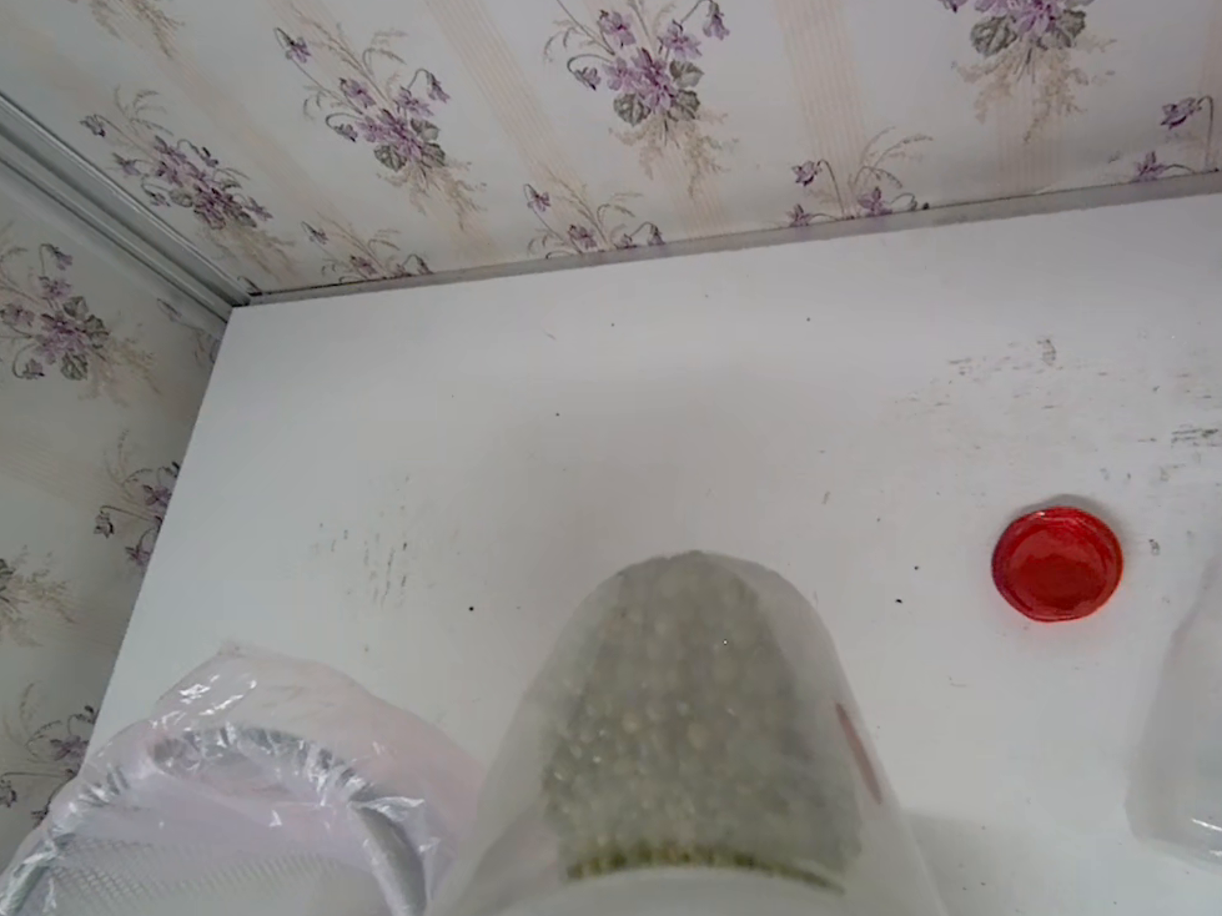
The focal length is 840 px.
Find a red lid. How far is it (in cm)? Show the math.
Pixel: (1055, 557)
Opposite edges: (1057, 507), (1057, 620)
Apparent size = 620 - 507 = 113 px
Physical size: about 6.0 cm
Depth = focal length * physical size / apparent size = 840 * 6.0 / 113 = 44.6 cm
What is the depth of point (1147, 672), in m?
0.441
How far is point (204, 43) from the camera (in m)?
0.594
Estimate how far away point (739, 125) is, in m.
0.581
